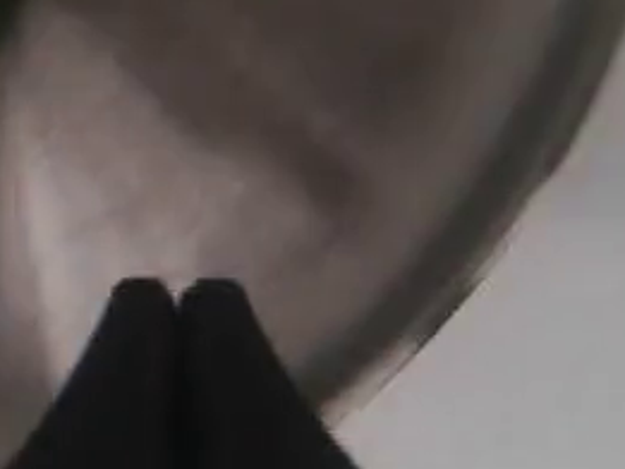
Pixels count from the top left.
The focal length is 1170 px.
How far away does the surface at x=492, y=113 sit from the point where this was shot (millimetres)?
209
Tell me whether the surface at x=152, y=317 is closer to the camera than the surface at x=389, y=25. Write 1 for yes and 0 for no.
1
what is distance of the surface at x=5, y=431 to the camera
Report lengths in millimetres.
235
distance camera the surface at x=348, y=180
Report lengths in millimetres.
215
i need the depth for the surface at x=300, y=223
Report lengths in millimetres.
218
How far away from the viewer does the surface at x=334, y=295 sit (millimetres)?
216
